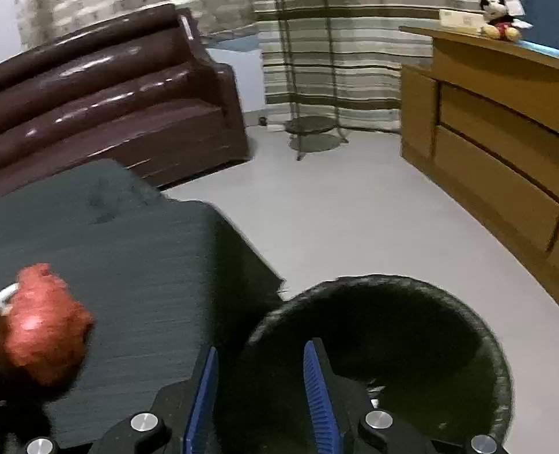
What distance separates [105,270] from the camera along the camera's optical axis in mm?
242

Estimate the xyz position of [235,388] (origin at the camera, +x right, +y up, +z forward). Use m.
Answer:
(-0.036, -0.134, 0.272)

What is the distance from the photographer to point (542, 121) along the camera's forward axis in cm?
69.9

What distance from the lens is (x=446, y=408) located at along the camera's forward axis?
251 millimetres

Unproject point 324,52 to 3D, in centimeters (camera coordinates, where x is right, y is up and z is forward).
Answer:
(25.3, 95.6, 175.2)

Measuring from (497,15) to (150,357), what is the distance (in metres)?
1.346

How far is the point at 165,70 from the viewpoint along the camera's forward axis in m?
1.871

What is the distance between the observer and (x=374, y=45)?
5.481 feet

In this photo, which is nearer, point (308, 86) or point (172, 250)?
point (172, 250)

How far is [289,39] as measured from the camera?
5.786ft

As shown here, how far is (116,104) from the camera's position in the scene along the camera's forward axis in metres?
1.728

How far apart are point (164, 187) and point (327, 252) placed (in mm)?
948

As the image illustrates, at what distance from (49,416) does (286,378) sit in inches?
9.55

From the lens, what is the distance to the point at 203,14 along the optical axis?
6.094ft

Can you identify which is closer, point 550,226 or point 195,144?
point 550,226

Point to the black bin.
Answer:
(379,393)

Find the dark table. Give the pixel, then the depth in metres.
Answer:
[139, 272], 0.235 metres

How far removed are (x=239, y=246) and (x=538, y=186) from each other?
93.8 cm

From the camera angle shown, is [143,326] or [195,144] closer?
[143,326]
